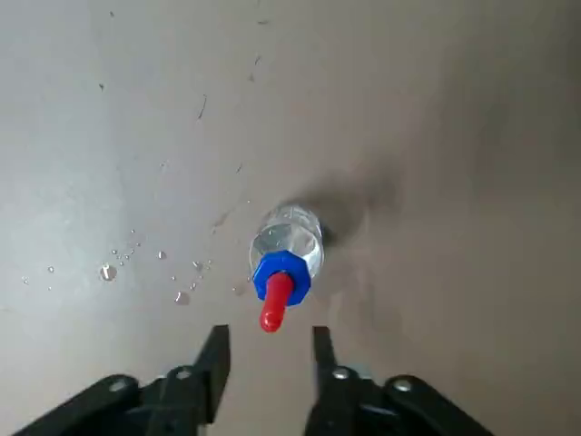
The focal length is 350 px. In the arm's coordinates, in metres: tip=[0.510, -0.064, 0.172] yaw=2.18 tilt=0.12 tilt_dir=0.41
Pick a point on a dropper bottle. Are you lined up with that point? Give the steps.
Dropper bottle: pixel (286, 255)
Spot straight below the gripper: (277, 309)
Error right in the picture ≈ 0.003 m
Error up in the picture ≈ 0.017 m
Picture right, in the arm's axes = (cos(yaw), sin(yaw)) = (cos(2.18), sin(2.18)) = (-0.572, 0.820)
Picture up, in the arm's axes = (-sin(yaw), cos(yaw)) = (-0.820, -0.572)
Move = error right × picture right + error up × picture up = 0.003 × (-0.572, 0.820) + 0.017 × (-0.820, -0.572) = (-0.016, -0.007) m
Goal = tip + move = (0.510, -0.064) + (-0.016, -0.007) = (0.494, -0.071) m
Distance to move = √((-0.016)² + (-0.007)²) = 0.017 m
Lined up (within 0.02 m)? 0.017 < 0.02, so yes
